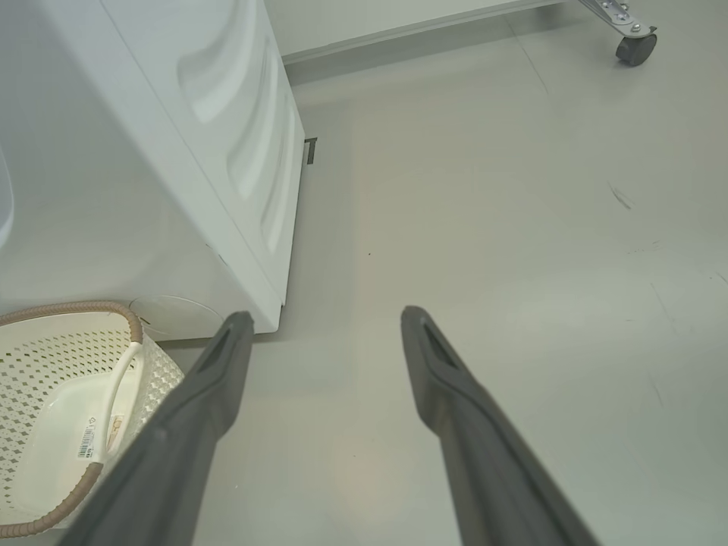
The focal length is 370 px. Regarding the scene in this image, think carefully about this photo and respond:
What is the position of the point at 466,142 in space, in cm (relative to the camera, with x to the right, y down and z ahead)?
(16.5, -20.9, 62.0)

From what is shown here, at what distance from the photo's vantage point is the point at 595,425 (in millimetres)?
360

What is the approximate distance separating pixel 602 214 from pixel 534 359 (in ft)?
0.733

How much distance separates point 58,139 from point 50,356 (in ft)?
1.196

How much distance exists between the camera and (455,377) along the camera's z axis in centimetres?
8.5

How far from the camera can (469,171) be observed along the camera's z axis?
582mm

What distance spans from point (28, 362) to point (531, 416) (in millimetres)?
597

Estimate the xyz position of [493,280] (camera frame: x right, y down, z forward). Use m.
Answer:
(0.155, 0.010, 0.466)

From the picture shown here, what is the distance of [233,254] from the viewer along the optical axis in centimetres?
34.5

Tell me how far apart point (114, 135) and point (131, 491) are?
0.237 m

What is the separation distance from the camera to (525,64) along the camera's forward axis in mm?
713

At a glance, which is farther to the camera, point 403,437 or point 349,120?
point 349,120

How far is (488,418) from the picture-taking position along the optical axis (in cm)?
7.6

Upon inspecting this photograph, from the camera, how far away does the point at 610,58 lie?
0.681 m

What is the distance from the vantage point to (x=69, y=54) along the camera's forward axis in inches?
7.09

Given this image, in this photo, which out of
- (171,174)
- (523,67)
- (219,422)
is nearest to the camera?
(219,422)

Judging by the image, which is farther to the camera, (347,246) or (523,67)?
(523,67)

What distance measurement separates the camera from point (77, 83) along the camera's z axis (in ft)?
0.626

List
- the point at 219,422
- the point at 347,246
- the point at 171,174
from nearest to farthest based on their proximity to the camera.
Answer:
the point at 219,422 → the point at 171,174 → the point at 347,246

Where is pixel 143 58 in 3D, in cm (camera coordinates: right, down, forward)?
(-14.9, -14.6, 23.7)

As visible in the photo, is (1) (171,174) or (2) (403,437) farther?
(2) (403,437)

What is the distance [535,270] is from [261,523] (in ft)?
1.334

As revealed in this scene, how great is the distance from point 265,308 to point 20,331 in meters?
0.301
